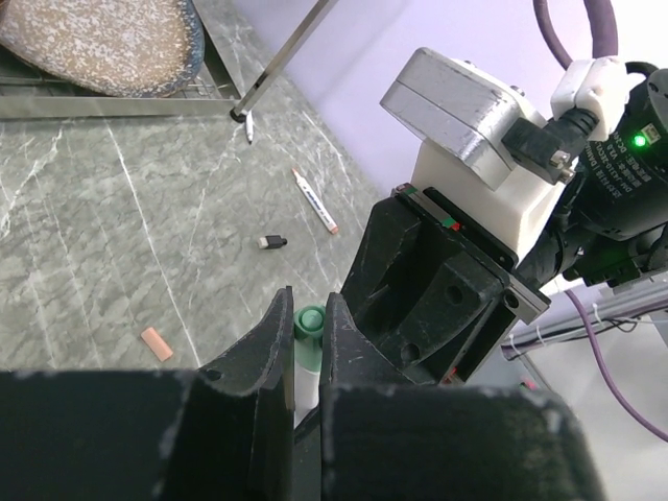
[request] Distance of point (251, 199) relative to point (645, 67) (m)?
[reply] around 0.419 meters
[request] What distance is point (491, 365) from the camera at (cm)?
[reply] around 75.6 centimeters
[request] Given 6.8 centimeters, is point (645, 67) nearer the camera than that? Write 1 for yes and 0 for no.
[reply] 0
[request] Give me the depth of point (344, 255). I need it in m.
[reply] around 0.602 meters
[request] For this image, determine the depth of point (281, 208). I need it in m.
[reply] around 0.549 meters
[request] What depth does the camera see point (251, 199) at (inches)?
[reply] around 20.3 inches
